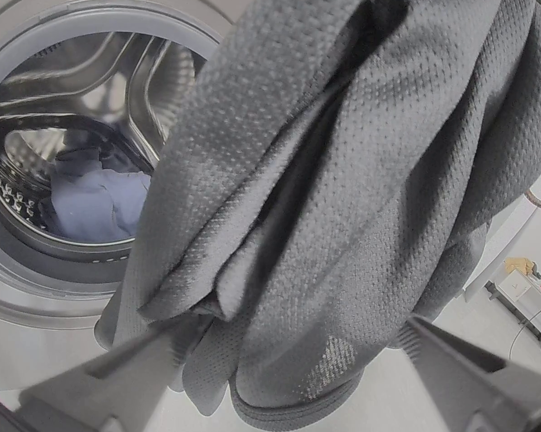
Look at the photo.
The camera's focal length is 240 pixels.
estimated depth of pixel (x=500, y=246) (centimeters): 114.4
lens-to-pixel (x=87, y=84) distance (centimeters): 30.7
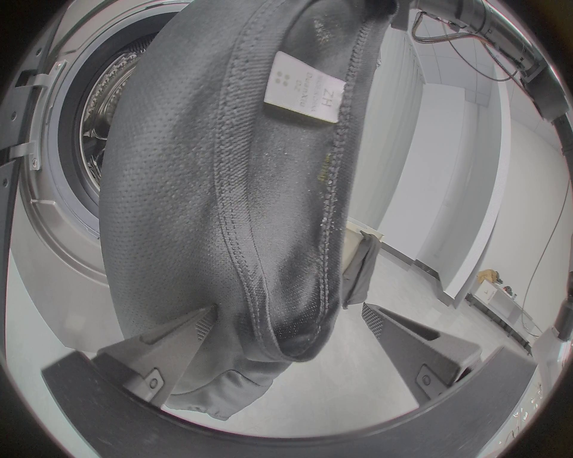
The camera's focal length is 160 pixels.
estimated depth of pixel (x=400, y=131) (centimeters): 137.9
lens-to-pixel (x=349, y=344) distance (centimeters): 46.1
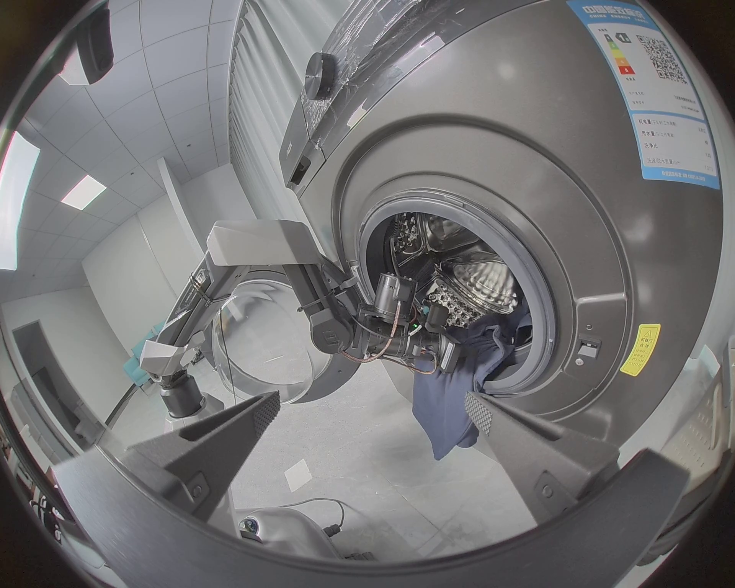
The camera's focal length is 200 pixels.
estimated depth of pixel (x=251, y=203) (centimeters): 326.0
lens-to-pixel (x=264, y=180) distance (centimeters): 203.3
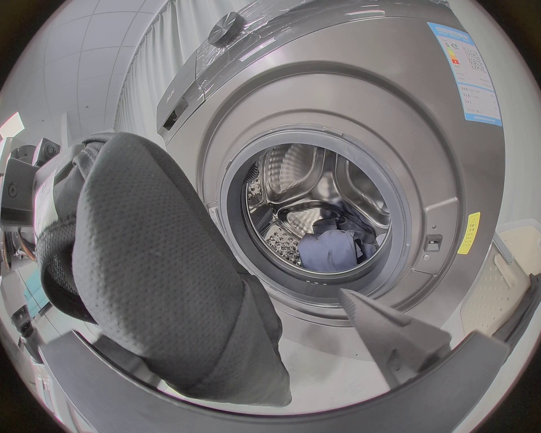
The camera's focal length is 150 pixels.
estimated depth of pixel (x=303, y=212) (centimeters): 56.4
lens-to-pixel (x=228, y=195) distance (centimeters): 26.5
